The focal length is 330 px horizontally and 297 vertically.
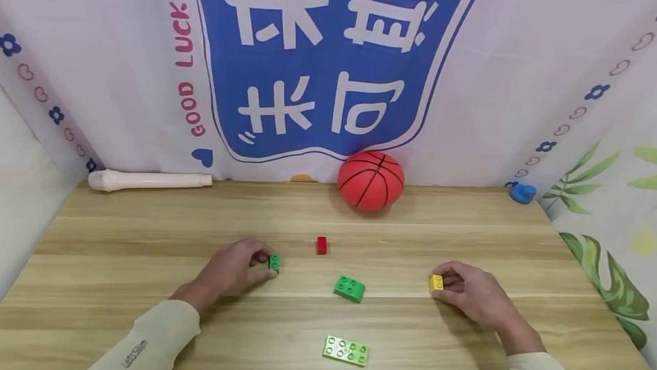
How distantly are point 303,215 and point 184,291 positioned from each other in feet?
0.946

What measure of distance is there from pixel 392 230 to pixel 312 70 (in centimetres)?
36.1

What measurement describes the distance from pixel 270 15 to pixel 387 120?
0.295 metres

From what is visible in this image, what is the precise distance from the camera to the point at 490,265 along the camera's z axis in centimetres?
62.0

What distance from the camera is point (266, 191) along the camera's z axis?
0.712 metres

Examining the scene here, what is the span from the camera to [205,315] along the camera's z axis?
49.3cm

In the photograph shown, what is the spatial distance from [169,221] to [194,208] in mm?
55

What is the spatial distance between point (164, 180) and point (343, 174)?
361mm

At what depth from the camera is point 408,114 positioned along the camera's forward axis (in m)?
0.634

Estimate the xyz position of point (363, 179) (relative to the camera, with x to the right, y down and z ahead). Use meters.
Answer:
(0.063, -0.010, 0.620)

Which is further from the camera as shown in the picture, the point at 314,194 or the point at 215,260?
the point at 314,194

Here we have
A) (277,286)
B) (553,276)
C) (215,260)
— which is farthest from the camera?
(553,276)

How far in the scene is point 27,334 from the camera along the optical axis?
444 millimetres

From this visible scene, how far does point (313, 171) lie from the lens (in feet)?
2.370

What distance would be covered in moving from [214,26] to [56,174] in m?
0.445

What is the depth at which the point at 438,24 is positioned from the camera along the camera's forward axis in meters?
0.511

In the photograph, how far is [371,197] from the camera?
620 mm

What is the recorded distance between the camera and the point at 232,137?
2.033ft

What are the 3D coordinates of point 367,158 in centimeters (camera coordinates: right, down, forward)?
(7.3, -5.5, 63.0)

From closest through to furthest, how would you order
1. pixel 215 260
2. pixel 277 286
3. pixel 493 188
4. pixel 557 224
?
pixel 215 260
pixel 277 286
pixel 557 224
pixel 493 188

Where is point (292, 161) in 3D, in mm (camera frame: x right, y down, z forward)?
(-75, -53, 693)

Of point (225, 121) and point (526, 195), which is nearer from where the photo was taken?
point (225, 121)
